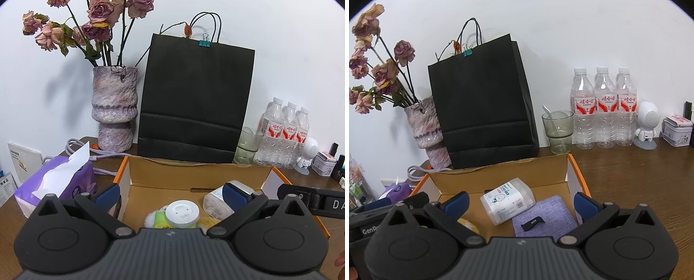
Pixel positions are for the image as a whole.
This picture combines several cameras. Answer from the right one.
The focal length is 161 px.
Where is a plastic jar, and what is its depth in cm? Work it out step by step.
Pixel: (507, 200)
Opposite edges: (486, 212), (530, 189)
Apparent span = √((530 - 486)² + (212 - 189)²) = 50 px
Actual span ≈ 8.3 cm
Distance from the camera = focal length · actual span / apparent span = 161 · 8.3 / 50 = 26.7 cm
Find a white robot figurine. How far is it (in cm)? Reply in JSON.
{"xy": [647, 125], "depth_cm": 34.4}
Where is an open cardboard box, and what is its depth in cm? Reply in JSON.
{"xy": [500, 174], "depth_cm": 32.5}
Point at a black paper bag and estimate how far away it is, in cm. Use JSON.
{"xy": [482, 103], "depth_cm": 35.9}
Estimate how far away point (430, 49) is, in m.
0.39
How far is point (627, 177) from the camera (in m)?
0.30
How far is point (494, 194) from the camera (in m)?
0.28
